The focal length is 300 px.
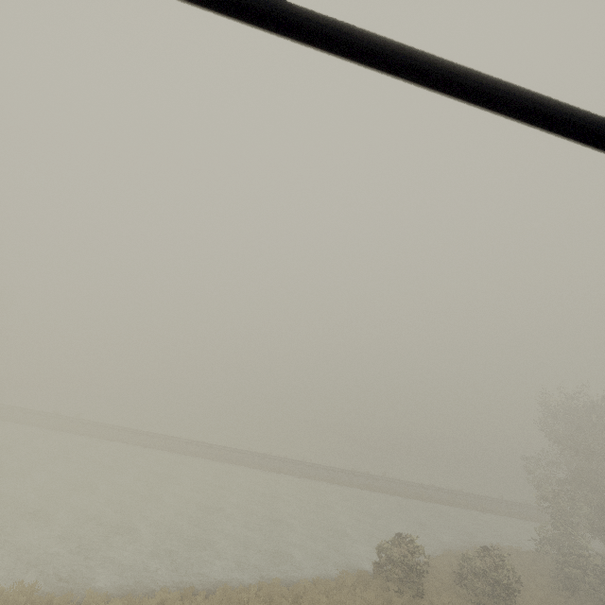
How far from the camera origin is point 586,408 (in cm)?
2436

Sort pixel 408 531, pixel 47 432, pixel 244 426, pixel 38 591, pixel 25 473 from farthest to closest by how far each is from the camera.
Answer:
pixel 244 426 → pixel 47 432 → pixel 408 531 → pixel 25 473 → pixel 38 591

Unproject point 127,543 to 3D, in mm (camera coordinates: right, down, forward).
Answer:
(-10416, 14291, 17969)

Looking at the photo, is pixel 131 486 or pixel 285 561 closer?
pixel 285 561

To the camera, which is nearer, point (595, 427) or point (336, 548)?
point (336, 548)

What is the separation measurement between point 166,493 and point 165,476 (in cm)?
443

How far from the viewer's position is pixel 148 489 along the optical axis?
26.1 meters

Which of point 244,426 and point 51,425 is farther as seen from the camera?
point 244,426

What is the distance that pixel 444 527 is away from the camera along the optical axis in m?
31.0

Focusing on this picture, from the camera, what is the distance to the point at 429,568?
2097 centimetres

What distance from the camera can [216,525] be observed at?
22.2 meters

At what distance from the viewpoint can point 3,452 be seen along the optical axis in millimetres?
27688

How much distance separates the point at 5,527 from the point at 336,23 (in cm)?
2715

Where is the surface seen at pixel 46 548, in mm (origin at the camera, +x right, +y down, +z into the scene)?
(-13604, 13101, 16094)

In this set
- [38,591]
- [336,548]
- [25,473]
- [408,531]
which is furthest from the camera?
[408,531]
